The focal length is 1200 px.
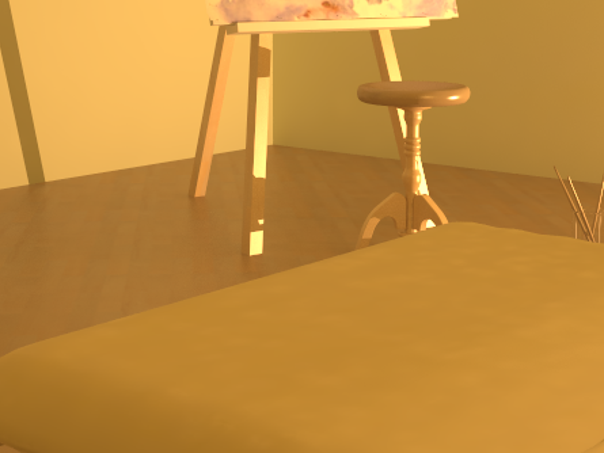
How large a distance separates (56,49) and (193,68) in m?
0.85

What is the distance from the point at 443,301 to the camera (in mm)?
1756

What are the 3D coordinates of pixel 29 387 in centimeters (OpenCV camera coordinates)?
(-33, 19, 146)

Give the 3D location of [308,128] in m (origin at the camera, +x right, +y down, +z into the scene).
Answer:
(0.03, -0.51, 6.17)

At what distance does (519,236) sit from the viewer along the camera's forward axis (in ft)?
7.11

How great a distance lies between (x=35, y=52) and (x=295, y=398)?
398cm

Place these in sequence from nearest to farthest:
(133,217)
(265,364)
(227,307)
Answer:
(265,364), (227,307), (133,217)

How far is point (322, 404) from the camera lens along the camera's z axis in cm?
134

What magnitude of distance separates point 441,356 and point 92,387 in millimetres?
428

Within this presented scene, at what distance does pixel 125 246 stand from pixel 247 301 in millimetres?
2294

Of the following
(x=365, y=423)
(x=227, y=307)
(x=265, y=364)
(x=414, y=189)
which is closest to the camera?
(x=365, y=423)

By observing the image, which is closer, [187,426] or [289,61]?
[187,426]

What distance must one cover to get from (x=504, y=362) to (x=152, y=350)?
1.43ft

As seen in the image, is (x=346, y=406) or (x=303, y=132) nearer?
(x=346, y=406)

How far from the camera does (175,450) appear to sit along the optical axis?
1296 mm

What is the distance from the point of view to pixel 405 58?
5716mm

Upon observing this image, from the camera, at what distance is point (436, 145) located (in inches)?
224

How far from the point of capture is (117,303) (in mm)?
3310

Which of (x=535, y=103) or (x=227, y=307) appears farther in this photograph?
(x=535, y=103)

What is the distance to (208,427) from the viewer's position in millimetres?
1298

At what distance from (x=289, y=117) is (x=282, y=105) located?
0.08 m

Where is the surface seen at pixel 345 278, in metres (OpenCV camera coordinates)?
(0.07, 0.08, 1.88)

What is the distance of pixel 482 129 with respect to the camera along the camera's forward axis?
217 inches
